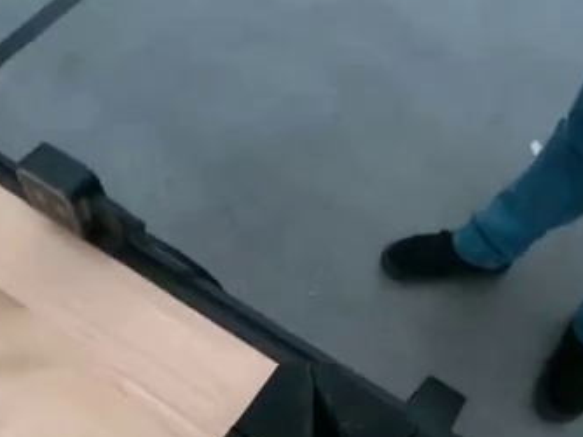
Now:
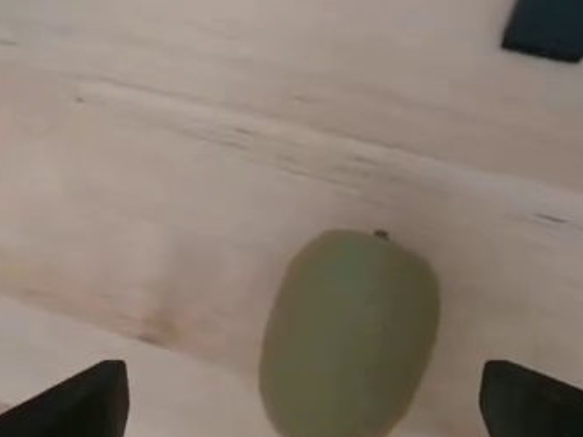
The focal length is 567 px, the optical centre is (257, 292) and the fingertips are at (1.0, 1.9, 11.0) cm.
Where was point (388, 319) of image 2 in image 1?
out of view
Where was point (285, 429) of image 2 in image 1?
out of view
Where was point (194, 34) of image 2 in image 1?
[201, 379]
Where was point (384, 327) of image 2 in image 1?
out of view
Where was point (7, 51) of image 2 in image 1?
[86, 340]
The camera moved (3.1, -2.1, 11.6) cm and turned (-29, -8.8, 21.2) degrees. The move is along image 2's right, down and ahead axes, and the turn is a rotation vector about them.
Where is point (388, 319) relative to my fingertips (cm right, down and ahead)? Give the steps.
In image 1: out of view, so can't triangulate
Depth ≈ 15.7 cm
Right of the camera = (x - centre x) × depth / focal length = (388 - 257) × 15.7 / 567 = 3.6 cm
Down from the camera = (y - centre y) × depth / focal length = (319 - 292) × 15.7 / 567 = 0.7 cm
From the fingertips = (right, down, depth) - fingertips = (3.6, 0.7, 15.7) - (1.0, 1.9, 11.0) = (2.6, -1.2, 4.7) cm
If I closed now, would that point be between the fingertips? no
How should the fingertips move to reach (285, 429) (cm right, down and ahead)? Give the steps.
In image 1: out of view, so can't triangulate
Depth ≈ 17.0 cm
Right of the camera = (x - centre x) × depth / focal length = (285 - 257) × 17.0 / 567 = 0.8 cm
Down from the camera = (y - centre y) × depth / focal length = (429 - 292) × 17.0 / 567 = 4.1 cm
From the fingertips = (right, down, depth) - fingertips = (0.8, 4.1, 17.0) - (1.0, 1.9, 11.0) = (-0.2, 2.2, 6.0) cm
If I closed now, would that point be between the fingertips? no
